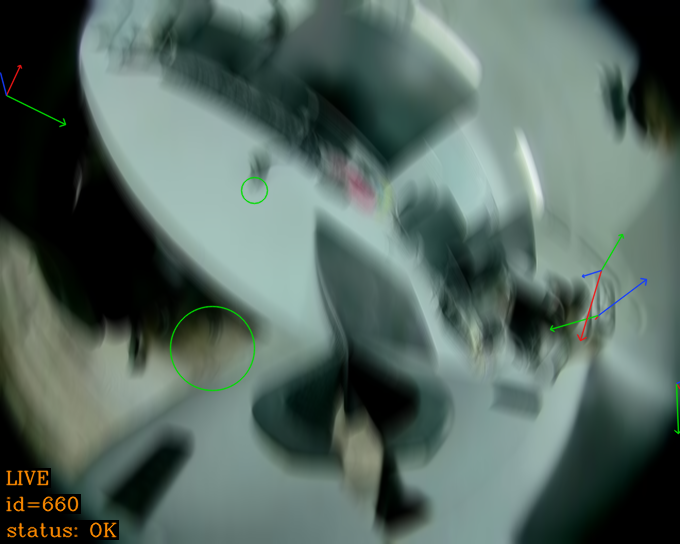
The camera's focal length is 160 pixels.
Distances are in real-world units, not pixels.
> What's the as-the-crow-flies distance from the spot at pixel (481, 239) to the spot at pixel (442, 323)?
approx. 31.1 cm
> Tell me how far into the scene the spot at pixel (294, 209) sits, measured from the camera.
approx. 17.4 cm
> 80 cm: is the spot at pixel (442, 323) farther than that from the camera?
no
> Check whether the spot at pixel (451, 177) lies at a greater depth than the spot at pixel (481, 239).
yes
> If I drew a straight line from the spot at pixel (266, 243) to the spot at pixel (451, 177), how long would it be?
approx. 324.0 cm
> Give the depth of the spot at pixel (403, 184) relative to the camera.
approx. 245.6 cm
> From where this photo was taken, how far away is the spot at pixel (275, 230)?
approx. 13.4 cm
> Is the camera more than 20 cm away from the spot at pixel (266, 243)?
no
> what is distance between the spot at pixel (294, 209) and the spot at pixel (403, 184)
approx. 287.8 cm
